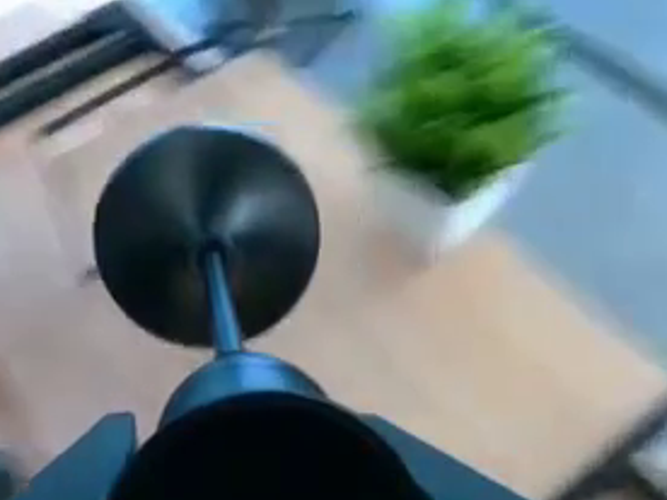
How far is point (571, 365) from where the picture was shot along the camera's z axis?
48.3 cm

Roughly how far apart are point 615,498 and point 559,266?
1178 millimetres

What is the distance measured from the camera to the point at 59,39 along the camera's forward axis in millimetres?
862

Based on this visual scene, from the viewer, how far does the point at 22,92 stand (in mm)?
814

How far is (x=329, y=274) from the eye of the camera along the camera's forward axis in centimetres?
51.7

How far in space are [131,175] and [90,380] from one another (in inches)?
17.43

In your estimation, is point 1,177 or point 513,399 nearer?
point 513,399

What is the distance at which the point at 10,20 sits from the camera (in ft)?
2.910

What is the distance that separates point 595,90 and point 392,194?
67.99 inches

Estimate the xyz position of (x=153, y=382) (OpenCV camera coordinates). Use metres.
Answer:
(-0.148, 0.109, 0.625)

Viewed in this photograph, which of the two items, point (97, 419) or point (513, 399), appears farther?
point (97, 419)

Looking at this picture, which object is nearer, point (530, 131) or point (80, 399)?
point (530, 131)

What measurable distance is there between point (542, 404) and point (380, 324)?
10.1 centimetres

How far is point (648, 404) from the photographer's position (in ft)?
1.542

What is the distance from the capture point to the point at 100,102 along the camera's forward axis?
2.696 feet

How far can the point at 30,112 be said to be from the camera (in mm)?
812

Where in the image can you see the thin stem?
[221,310]

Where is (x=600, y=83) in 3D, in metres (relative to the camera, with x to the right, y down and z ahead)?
(0.627, -0.399, 2.096)
